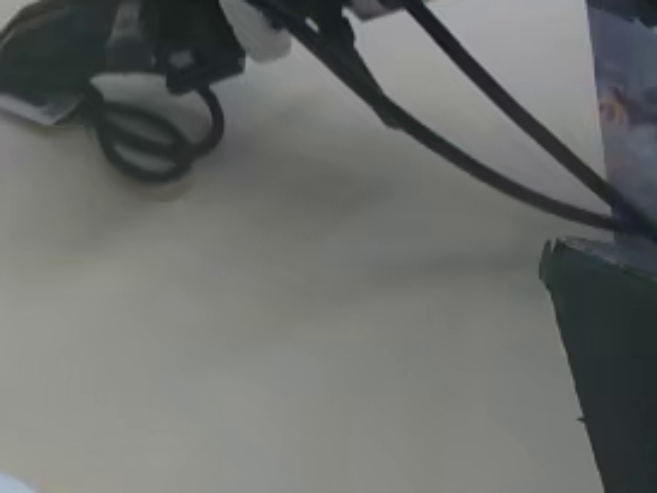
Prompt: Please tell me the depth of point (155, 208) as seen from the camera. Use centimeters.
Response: Around 32.1 cm.

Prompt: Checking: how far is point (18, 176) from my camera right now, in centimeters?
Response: Around 31.7 cm.

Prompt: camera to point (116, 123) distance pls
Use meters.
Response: Around 0.344 m.

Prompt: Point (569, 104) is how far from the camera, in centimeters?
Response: Around 39.9 cm.

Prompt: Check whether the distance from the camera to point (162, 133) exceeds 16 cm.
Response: Yes.

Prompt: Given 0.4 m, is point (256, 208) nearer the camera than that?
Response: Yes.

